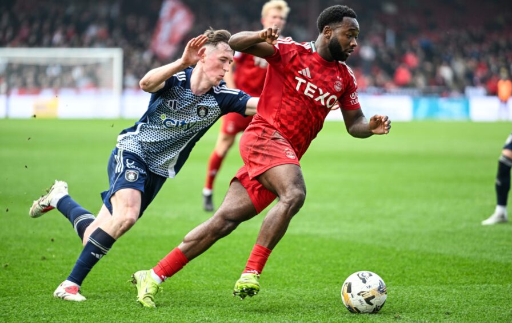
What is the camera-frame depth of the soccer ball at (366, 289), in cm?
986.7
